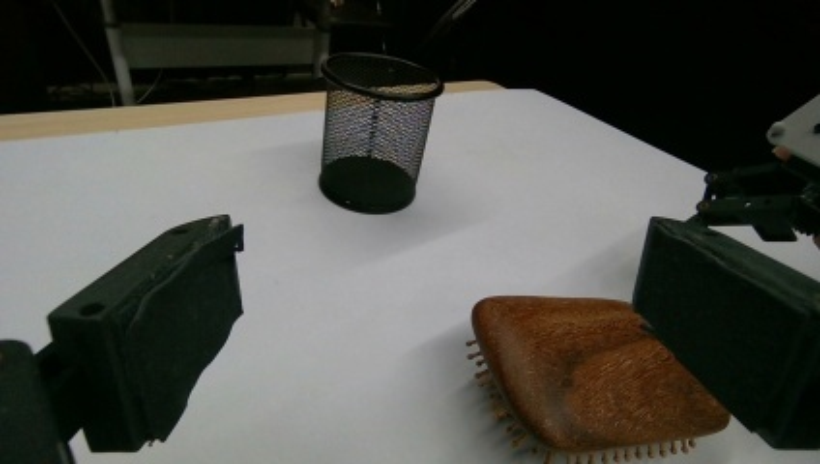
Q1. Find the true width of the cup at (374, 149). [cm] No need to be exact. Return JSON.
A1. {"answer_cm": 8}

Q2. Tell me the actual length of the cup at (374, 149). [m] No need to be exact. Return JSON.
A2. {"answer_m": 0.13}

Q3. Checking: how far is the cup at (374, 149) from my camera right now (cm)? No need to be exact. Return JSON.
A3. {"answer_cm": 30}

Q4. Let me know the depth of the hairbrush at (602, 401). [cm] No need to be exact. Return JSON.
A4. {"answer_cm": 18}

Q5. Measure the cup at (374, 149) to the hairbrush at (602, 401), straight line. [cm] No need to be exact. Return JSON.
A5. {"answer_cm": 21}

